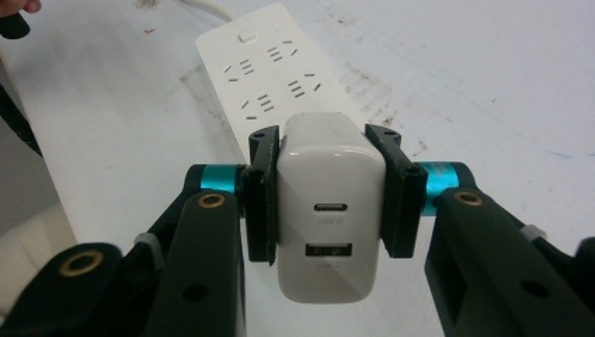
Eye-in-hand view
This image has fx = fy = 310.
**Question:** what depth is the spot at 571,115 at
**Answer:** 8.5 inches

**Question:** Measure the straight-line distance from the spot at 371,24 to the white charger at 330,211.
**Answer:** 9.9 inches

